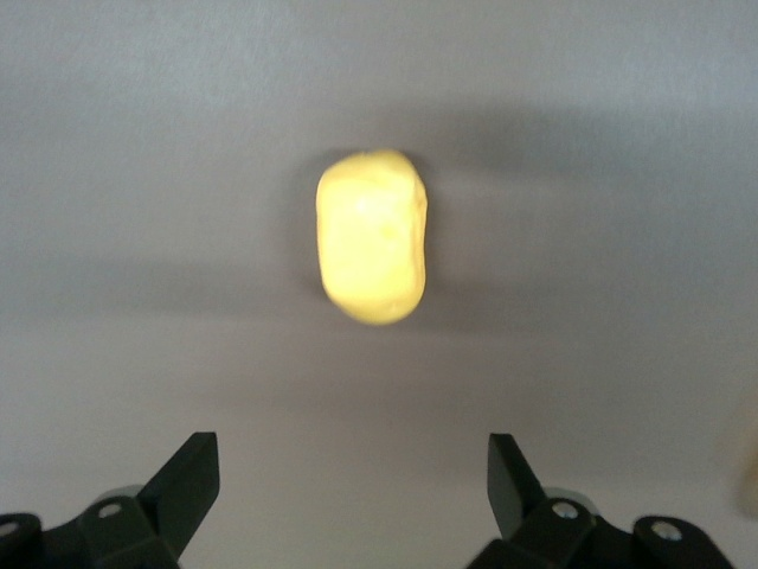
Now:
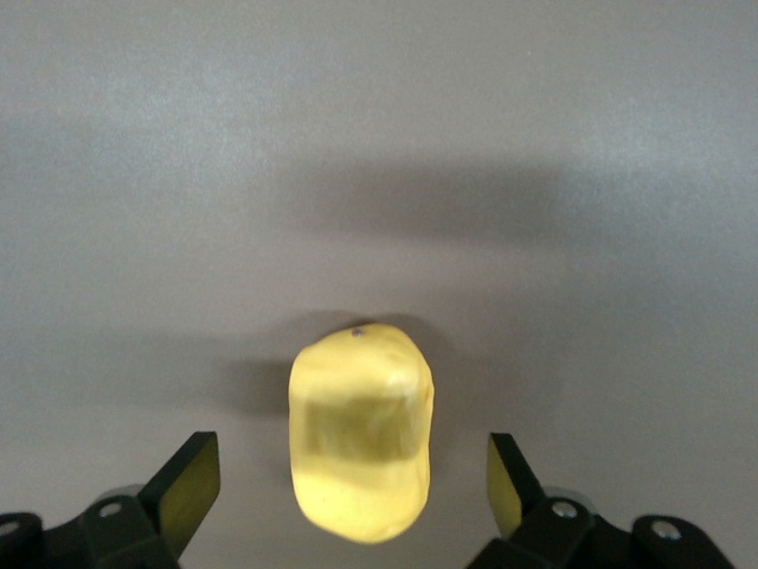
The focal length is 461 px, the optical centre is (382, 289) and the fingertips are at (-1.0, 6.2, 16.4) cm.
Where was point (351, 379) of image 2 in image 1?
[363, 184]
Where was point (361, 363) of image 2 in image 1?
[371, 171]
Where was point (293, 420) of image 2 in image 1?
[320, 220]
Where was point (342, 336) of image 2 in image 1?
[356, 154]
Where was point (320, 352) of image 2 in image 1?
[340, 166]
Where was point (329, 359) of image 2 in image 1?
[347, 170]
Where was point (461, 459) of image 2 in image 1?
[453, 272]
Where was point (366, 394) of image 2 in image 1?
[375, 194]
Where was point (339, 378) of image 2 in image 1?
[354, 183]
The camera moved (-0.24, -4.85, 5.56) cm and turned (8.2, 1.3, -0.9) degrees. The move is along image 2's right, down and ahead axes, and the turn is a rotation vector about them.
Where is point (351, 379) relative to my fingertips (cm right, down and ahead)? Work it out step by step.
Match in image 1: (363, 184)
Lens distortion: small
Corrected for the turn = (363, 184) rotated by (-8.2, -1.3, 0.9) degrees = (354, 251)
Shift in y = 251 − 379 = -128 px
Pixels from centre = 251 − 289 = -38 px
Depth = (focal length × move down − pixels from centre × move ahead) / shift = (461 × (-4.85) − (-38) × 5.56) / (-128) = (-2235.85 − (-211.28)) / (-128) = -2024.57 / (-128) = 15.8 cm
Right of the camera = (x − centre x) × depth / focal length = (351 − 382) × 15.8 / 461 = -1.1 cm
Down from the camera = (y − centre y) × depth / focal length = (379 − 289) × 15.8 / 461 = 3.1 cm
Offset = (right, down, depth) − fingertips = (-1.1, 3.1, 15.8) − (-1.0, 6.2, 16.4) = (-0.1, -3.1, -0.6) cm
Is that point where the fingertips would close? no
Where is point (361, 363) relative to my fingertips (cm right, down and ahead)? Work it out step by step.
Match in image 1: (371, 171)
Lens distortion: small
Corrected for the turn = (371, 171) rotated by (-8.2, -1.3, 0.9) degrees = (362, 239)
Shift in y = 239 − 363 = -124 px
Pixels from centre = 239 − 289 = -50 px
Depth = (focal length × move down − pixels from centre × move ahead) / shift = (461 × (-4.85) − (-50) × 5.56) / (-124) = (-2235.85 − (-278)) / (-124) = -1957.85 / (-124) = 15.8 cm
Right of the camera = (x − centre x) × depth / focal length = (361 − 382) × 15.8 / 461 = -0.7 cm
Down from the camera = (y − centre y) × depth / focal length = (363 − 289) × 15.8 / 461 = 2.5 cm
Offset = (right, down, depth) − fingertips = (-0.7, 2.5, 15.8) − (-1.0, 6.2, 16.4) = (0.3, -3.7, -0.6) cm
Is that point where the fingertips would close? no
